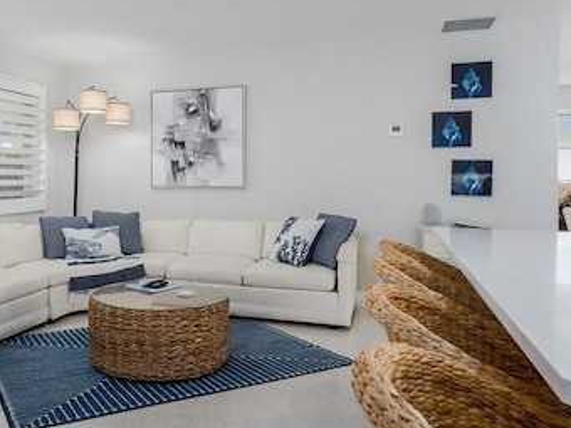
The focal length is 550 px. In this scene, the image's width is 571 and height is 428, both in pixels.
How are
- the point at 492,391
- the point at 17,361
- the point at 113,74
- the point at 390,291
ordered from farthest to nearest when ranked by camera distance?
the point at 113,74 > the point at 17,361 > the point at 390,291 > the point at 492,391

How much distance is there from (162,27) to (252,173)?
172 cm

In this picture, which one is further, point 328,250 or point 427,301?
point 328,250

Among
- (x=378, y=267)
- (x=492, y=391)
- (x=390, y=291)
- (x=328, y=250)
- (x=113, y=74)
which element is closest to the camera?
(x=492, y=391)

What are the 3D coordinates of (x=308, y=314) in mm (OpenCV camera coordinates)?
(158, 802, 4515)

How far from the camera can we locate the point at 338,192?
5.46 meters

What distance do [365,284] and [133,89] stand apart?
124 inches

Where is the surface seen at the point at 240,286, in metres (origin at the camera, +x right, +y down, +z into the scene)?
(-0.39, 0.60, 4.64)

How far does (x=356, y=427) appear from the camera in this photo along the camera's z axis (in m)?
2.77

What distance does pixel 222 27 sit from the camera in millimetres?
4739

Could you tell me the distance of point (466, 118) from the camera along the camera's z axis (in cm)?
523

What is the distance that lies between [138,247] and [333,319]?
2022mm

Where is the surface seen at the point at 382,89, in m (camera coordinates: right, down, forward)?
(0.85, -1.15, 5.34)

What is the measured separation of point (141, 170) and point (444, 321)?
4.68 metres

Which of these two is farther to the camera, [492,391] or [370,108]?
[370,108]

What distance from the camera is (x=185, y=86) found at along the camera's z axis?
5.73 metres

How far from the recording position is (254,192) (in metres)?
5.64

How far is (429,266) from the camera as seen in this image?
2446 mm

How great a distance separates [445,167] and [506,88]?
812 millimetres

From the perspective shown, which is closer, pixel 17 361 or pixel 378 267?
pixel 378 267

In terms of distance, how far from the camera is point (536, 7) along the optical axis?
15.1ft

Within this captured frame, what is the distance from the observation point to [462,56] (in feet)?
17.1

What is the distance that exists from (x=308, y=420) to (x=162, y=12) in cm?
313
